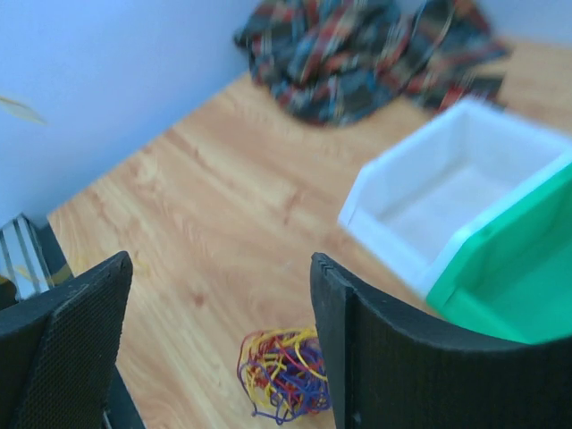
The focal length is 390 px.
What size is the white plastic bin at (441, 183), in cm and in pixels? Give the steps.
Physical size ~ 19.0 cm
Opposite edges: (372, 251), (520, 117)
Size in the image = sqrt((520 - 372)**2 + (251 - 117)**2) = 200 px
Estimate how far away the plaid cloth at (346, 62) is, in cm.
61.8
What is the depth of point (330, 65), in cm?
59.9
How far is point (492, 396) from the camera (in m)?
0.050
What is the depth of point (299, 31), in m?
0.648
